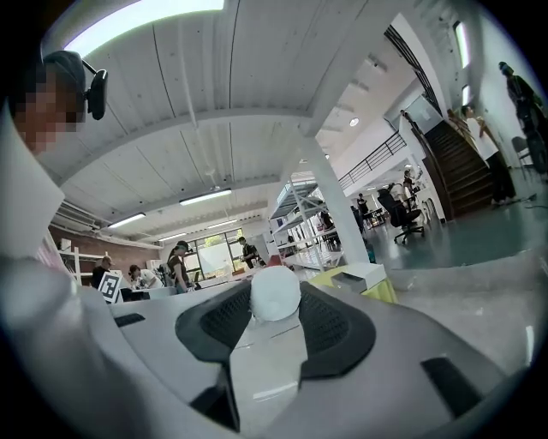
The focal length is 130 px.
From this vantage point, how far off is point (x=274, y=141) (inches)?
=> 92.6in
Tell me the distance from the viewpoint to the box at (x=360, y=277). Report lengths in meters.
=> 0.603m
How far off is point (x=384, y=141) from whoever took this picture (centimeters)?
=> 485.4cm
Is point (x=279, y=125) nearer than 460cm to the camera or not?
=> Yes
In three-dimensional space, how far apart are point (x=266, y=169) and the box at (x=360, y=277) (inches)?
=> 123.7in
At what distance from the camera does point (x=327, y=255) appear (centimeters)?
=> 228.0cm
